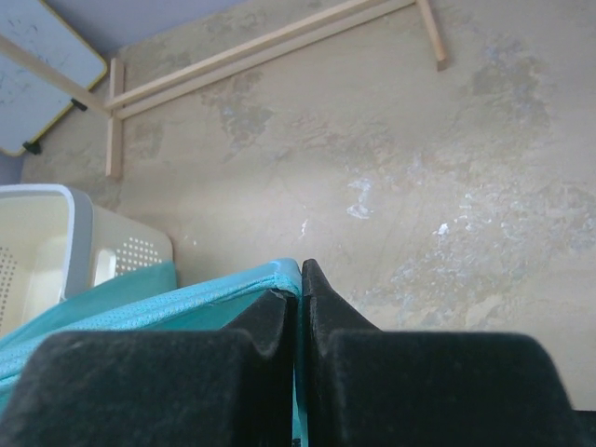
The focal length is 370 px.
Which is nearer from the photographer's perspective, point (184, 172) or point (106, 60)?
point (184, 172)

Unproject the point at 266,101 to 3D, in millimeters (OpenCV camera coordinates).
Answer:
(-63, -212, 611)

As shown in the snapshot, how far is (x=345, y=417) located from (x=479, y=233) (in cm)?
46.3

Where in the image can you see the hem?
(140, 307)

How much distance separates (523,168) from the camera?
0.445m

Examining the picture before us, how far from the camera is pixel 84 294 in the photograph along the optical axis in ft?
1.346

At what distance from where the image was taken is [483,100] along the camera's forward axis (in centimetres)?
48.3

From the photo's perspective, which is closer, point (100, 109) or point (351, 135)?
point (351, 135)

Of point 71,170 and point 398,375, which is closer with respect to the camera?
point 398,375

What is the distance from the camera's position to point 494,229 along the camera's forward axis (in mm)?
439

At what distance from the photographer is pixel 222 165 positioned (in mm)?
611

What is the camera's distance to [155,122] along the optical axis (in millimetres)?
693

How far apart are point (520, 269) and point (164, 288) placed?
47.3 cm

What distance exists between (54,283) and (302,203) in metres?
0.501

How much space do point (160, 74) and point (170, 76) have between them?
0.338 feet

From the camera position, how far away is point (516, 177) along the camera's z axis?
445 millimetres

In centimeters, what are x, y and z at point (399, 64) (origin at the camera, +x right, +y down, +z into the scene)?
(14.1, -24.4, 54.1)

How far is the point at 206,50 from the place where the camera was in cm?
69.7
